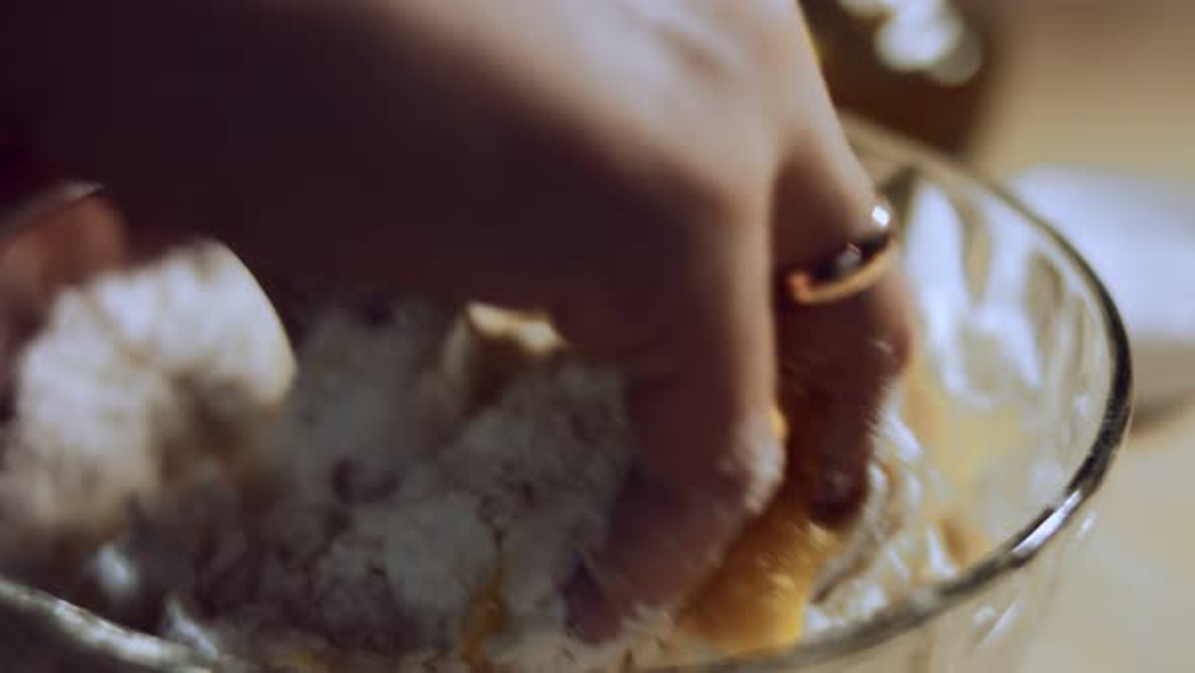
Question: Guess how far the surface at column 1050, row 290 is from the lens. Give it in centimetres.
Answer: About 35.7 cm

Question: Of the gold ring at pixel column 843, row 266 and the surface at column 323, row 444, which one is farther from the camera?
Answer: The surface at column 323, row 444

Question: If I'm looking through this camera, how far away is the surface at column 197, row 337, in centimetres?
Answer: About 36.3 cm

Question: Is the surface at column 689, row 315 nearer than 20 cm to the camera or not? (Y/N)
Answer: N

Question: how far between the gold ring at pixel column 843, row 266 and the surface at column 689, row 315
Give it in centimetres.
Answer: About 4.6 cm

